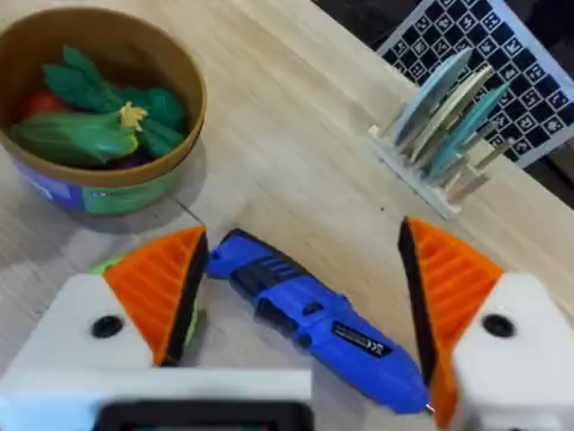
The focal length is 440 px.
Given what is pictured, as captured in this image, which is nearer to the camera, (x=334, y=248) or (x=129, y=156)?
(x=129, y=156)

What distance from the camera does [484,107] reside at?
381mm

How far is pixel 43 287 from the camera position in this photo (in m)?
0.322

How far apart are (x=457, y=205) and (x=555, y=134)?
1.034 m

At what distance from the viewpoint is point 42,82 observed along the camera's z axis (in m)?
0.319

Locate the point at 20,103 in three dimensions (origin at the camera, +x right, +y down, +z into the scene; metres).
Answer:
(-0.188, -0.079, 0.309)

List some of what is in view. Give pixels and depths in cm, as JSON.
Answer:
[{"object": "screwdriver", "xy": [315, 322], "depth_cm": 33.2}]

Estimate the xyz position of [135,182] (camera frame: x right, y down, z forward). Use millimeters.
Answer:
(-99, -22, 288)

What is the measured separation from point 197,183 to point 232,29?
0.651ft

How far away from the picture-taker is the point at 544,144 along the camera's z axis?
1287 millimetres

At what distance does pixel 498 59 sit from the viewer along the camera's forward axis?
1311 millimetres

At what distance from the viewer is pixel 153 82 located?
361 millimetres

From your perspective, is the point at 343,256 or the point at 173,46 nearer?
the point at 173,46

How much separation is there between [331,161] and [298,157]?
0.119 ft

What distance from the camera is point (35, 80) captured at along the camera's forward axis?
316 mm

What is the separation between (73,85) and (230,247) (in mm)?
156

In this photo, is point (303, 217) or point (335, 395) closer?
point (335, 395)

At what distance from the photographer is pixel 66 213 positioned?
34.7cm
